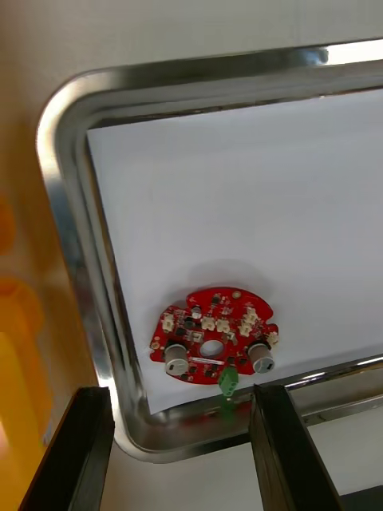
> Starting from the middle of the photo, should the arm slide left or right to avoid the metal tray @ x=63, y=152?
Right
> A card covers exactly one half of the image, right or left. Which half must it be if the silver cylinder @ x=261, y=359 is showing?
Left
